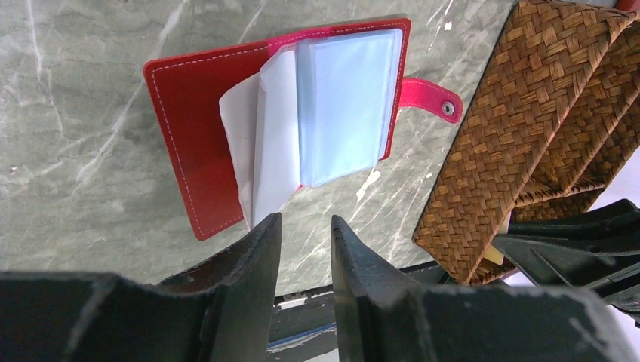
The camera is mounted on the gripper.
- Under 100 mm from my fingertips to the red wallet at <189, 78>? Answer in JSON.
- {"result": true}
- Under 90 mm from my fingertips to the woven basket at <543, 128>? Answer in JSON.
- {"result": false}
